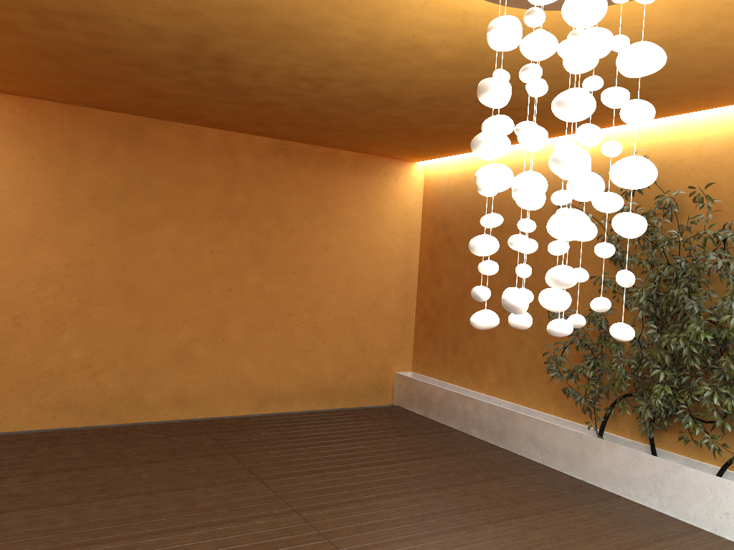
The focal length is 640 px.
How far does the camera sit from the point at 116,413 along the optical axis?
617cm

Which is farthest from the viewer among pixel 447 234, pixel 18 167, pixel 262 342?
pixel 447 234

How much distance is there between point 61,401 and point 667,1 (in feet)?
18.8

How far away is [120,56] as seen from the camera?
4269 mm

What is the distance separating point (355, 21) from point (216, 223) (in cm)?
363

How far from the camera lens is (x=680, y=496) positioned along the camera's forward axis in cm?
458

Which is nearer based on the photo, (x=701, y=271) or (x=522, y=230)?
(x=522, y=230)

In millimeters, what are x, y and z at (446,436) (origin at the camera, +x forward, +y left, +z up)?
(6453, -804, -1641)

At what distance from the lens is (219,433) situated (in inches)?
238

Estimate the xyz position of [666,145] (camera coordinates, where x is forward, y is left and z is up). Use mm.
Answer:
(5079, -2397, 1034)

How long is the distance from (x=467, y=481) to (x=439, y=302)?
2.75 meters

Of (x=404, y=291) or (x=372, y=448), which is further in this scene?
(x=404, y=291)

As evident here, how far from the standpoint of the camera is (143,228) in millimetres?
6219

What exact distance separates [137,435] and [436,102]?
395cm

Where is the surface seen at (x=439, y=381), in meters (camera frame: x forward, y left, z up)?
(7.44, -0.84, -1.25)

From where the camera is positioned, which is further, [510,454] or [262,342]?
[262,342]

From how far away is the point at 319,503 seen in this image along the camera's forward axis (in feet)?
14.6

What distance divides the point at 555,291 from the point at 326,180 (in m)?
5.00

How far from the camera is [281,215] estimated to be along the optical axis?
274 inches

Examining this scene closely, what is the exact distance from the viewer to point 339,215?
732 cm

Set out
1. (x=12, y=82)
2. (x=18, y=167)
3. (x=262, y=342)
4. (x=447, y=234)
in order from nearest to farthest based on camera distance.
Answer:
(x=12, y=82)
(x=18, y=167)
(x=262, y=342)
(x=447, y=234)

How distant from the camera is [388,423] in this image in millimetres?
6828

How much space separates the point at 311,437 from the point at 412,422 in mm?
1335
